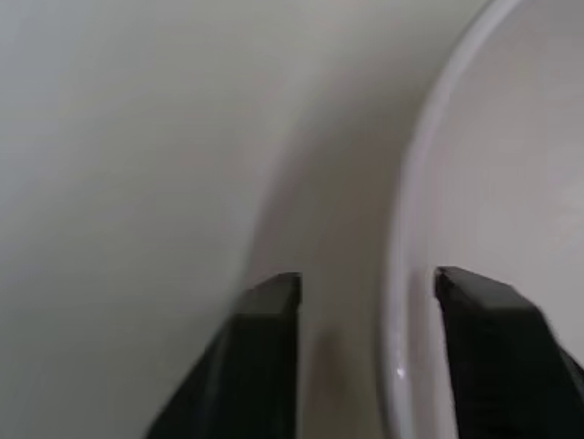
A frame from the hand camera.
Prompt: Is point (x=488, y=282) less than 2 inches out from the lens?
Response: No

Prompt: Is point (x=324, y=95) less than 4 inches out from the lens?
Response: No

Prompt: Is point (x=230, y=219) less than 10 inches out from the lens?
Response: Yes

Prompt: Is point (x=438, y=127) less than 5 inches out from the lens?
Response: Yes

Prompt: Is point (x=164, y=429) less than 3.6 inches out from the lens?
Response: Yes

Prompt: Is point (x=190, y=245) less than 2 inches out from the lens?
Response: No

